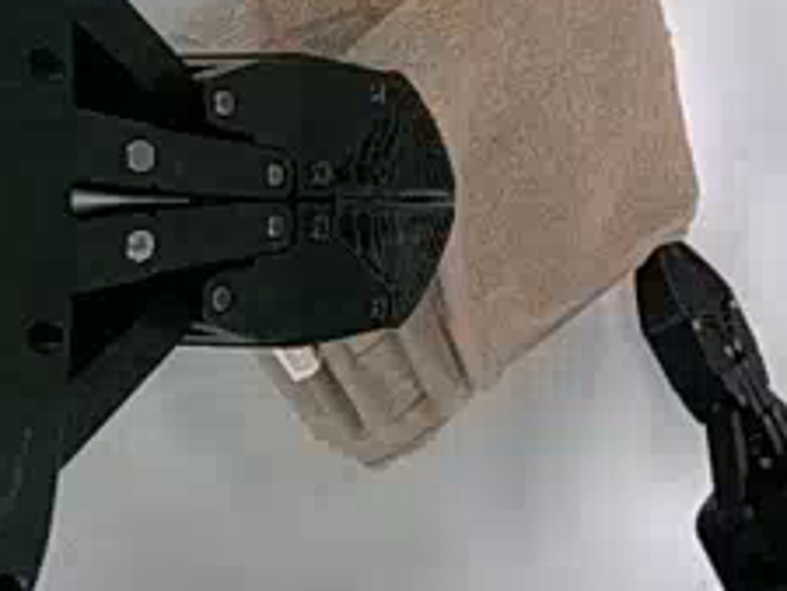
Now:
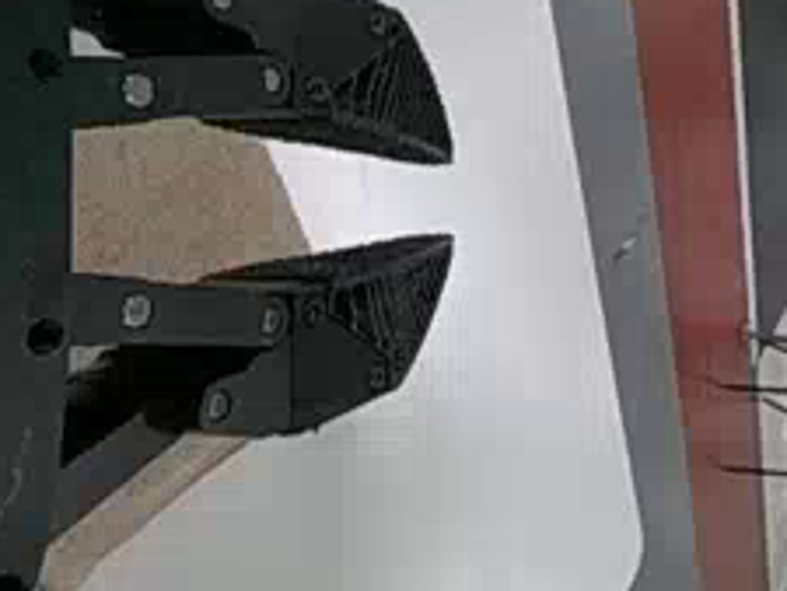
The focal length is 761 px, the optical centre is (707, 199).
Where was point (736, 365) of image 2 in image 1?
out of view
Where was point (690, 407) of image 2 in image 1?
out of view
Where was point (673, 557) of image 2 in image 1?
out of view
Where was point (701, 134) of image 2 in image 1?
out of view
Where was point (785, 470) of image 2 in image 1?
out of view
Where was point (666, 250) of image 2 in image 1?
out of view
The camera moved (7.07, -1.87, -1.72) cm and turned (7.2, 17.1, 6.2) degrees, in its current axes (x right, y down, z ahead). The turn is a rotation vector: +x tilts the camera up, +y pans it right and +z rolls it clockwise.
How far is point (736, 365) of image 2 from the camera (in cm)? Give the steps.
In image 1: out of view, so can't triangulate
Depth: about 378.6 cm
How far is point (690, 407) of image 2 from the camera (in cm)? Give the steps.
In image 1: out of view, so can't triangulate
Depth: about 337.9 cm
